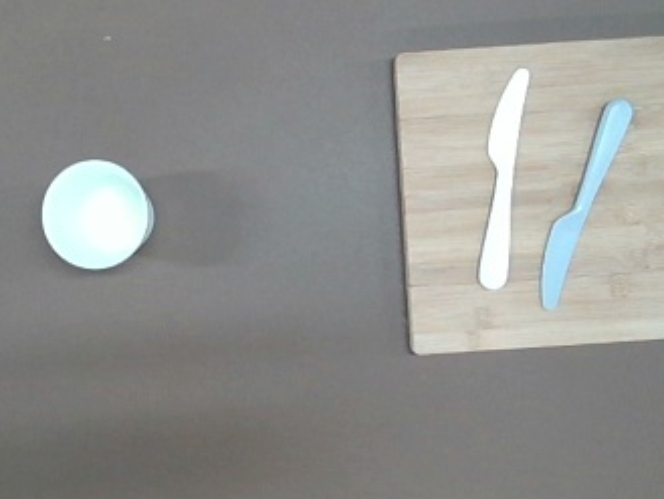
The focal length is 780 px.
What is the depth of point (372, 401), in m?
0.644
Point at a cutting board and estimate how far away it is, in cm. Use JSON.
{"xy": [646, 275], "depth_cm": 63.0}
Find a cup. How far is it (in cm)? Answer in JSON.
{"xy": [95, 215], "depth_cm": 56.7}
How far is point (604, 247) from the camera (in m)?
0.628
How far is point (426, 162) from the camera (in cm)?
62.4
